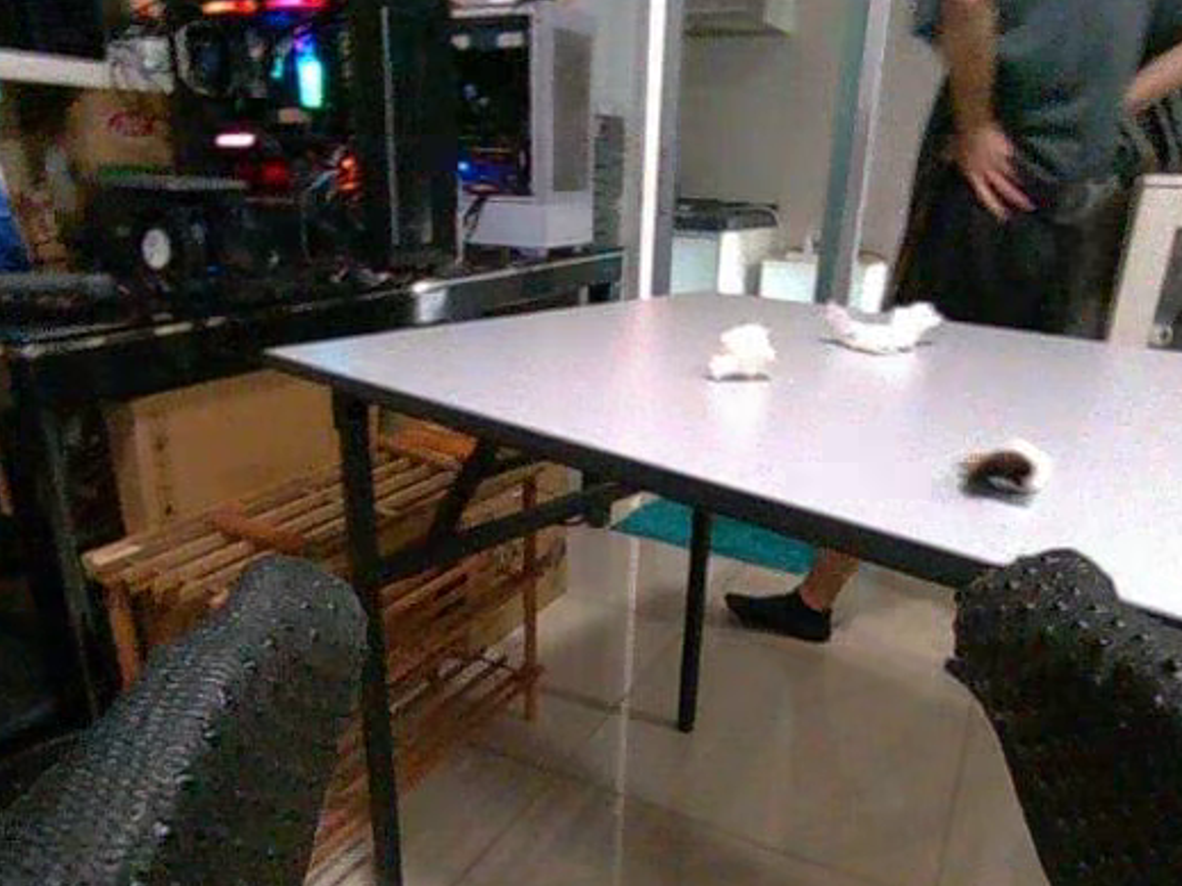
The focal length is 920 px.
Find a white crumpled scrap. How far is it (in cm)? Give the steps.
Pixel: (741, 351)
Endpoints: (716, 351), (775, 351)
Apparent span = 775 − 716 = 59 px
True span ≈ 5.2 cm
Distance = focal length × true span / apparent span = 920 × 5.2 / 59 = 81.1 cm
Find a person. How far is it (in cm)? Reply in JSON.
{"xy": [1037, 126], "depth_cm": 124.9}
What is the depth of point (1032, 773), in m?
0.089
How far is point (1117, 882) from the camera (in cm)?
7.6
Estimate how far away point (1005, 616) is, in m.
0.092
